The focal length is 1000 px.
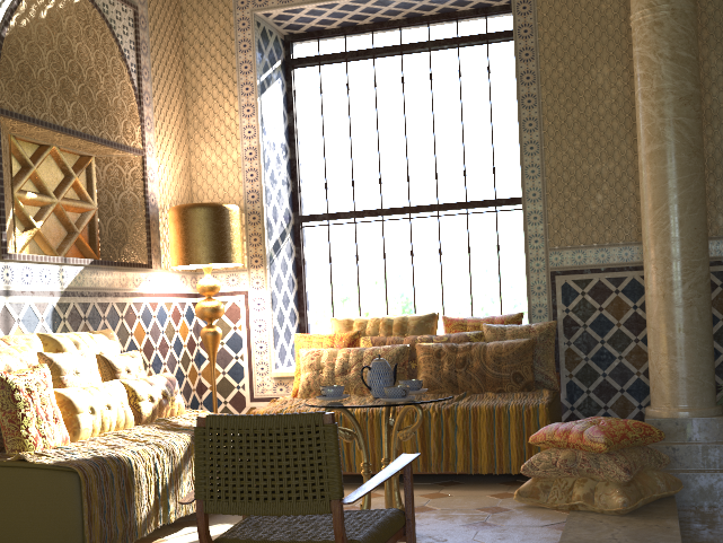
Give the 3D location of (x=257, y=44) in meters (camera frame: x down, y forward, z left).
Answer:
(-2.49, 11.16, 1.14)

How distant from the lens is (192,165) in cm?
1126

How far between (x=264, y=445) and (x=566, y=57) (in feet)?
23.5

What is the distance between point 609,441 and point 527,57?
441cm

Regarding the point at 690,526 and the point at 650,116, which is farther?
the point at 650,116

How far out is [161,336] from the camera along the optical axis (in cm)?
1031

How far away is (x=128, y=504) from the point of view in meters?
6.77

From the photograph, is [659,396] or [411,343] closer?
[659,396]

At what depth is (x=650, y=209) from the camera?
9077 mm

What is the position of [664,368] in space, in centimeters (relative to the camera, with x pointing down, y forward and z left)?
(87, 895, -273)

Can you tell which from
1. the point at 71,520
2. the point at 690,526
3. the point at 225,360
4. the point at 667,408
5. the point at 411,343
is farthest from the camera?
the point at 225,360

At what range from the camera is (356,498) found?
4001 mm

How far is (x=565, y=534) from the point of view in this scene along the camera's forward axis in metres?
6.85

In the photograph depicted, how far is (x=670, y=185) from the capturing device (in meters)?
8.95

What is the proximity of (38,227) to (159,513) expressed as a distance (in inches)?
118

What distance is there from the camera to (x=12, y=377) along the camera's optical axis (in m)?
6.76

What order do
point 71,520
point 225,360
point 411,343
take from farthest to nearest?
1. point 225,360
2. point 411,343
3. point 71,520

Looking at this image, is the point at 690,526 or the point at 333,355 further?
the point at 333,355

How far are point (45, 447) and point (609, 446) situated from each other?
13.5ft

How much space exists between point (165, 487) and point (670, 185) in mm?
5090

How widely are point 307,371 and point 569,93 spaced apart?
12.6ft

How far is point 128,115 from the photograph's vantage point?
9950 mm

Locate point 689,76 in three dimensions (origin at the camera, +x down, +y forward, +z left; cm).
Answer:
(-173, 901, -292)
